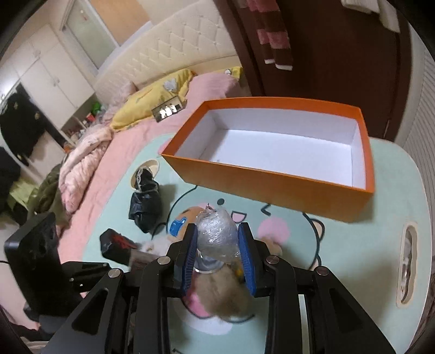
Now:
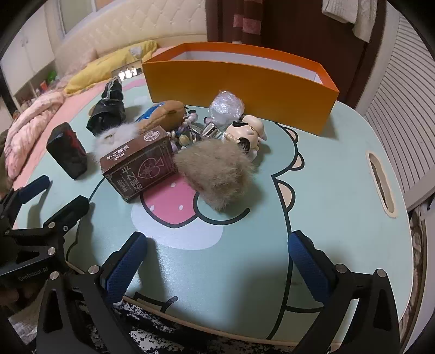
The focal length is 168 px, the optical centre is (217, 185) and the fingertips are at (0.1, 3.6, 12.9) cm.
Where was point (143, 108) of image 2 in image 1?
[178, 190]
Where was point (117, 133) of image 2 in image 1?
[154, 248]
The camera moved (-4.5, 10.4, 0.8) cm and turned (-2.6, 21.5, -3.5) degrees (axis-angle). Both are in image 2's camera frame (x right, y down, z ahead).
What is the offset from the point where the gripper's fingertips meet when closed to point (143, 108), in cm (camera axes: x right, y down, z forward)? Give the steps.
In image 1: (178, 190)
Lens distortion: too large to triangulate
Estimated depth ≈ 21.1 cm
Right of the camera ≈ -10.9 cm
Down from the camera ≈ -11.2 cm
Offset = (right, down, depth) - fingertips = (-10.9, -11.2, 21.1) - (0.1, 3.6, 12.9) = (-11.0, -14.8, 8.2) cm
Between the fingers? no
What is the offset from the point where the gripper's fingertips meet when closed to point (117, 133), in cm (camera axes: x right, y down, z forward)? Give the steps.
In image 1: (154, 248)
Lens distortion: too large to triangulate
Estimated depth ≈ 14.1 cm
Right of the camera ≈ -10.1 cm
Down from the camera ≈ -5.2 cm
Offset = (right, down, depth) - fingertips = (-10.1, -5.2, 14.1) - (0.1, 3.6, 12.9) = (-10.2, -8.8, 1.2) cm
Between the fingers? no
